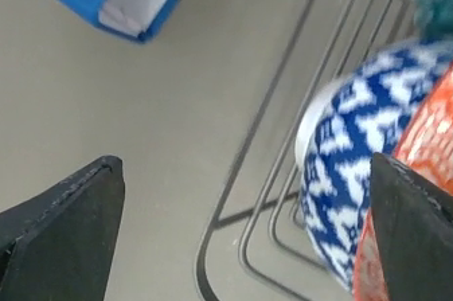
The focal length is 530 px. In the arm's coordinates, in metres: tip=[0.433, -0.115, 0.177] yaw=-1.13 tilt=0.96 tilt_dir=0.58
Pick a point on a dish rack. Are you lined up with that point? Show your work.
Dish rack: at (256, 253)
Going straight down, the gripper lands at: (298, 153)
Offset right in the picture ≈ -0.026 m
Offset up in the picture ≈ -0.058 m
Picture right, in the arm's axes = (cos(yaw), sin(yaw)) = (cos(-1.13), sin(-1.13)) = (0.427, -0.904)
Picture up, in the arm's axes = (-sin(yaw), cos(yaw)) = (0.904, 0.427)
Move = offset right * picture right + offset up * picture up = -0.026 * (0.427, -0.904) + (-0.058) * (0.904, 0.427) = (-0.064, -0.001) m
Target = tip + move = (0.433, -0.115) + (-0.064, -0.001) = (0.369, -0.116) m
Distance to move = sqrt((-0.064)^2 + (-0.001)^2) = 0.064 m
Lined up (within 0.02 m)? 0.064 >= 0.02, so no
